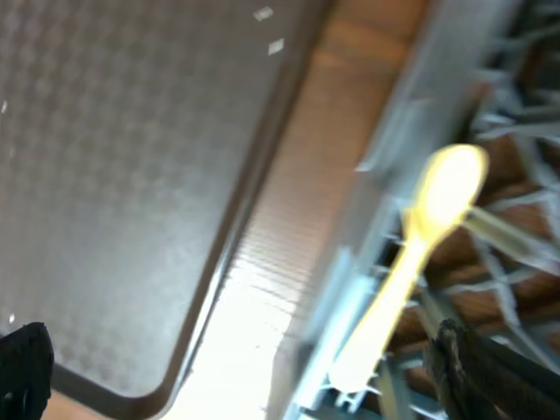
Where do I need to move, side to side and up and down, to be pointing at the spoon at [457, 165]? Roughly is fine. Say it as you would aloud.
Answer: Right by four inches, up by one inch.
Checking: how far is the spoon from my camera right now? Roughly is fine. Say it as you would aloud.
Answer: Eight inches.
